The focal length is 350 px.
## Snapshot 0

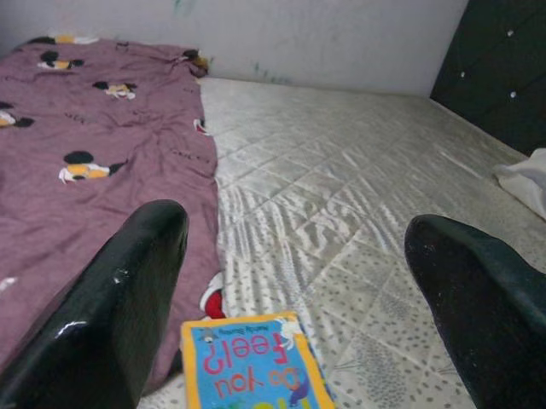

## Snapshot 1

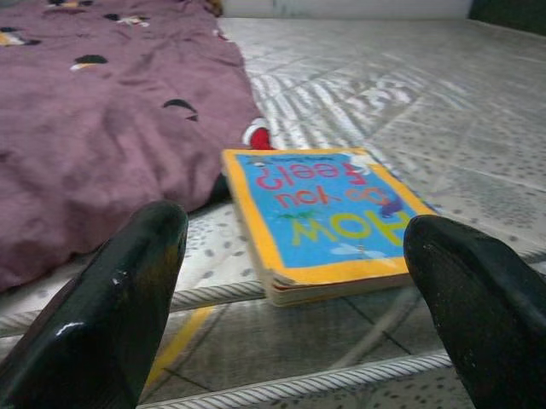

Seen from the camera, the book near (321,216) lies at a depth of two hundred sixty-six millimetres.
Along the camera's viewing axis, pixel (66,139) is two hundred forty millimetres out.
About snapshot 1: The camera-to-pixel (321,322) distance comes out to two hundred twenty-five millimetres.
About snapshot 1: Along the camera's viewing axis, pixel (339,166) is three hundred forty-six millimetres out.
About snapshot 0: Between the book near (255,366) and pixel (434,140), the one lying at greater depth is pixel (434,140).
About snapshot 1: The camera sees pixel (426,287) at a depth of ninety millimetres.
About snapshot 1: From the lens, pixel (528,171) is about three hundred seventy-four millimetres away.
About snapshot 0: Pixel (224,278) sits five hundred thirty-six millimetres from the camera.
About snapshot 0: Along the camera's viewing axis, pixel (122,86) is one thousand fifty millimetres out.
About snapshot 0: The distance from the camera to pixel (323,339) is four hundred seventy-six millimetres.
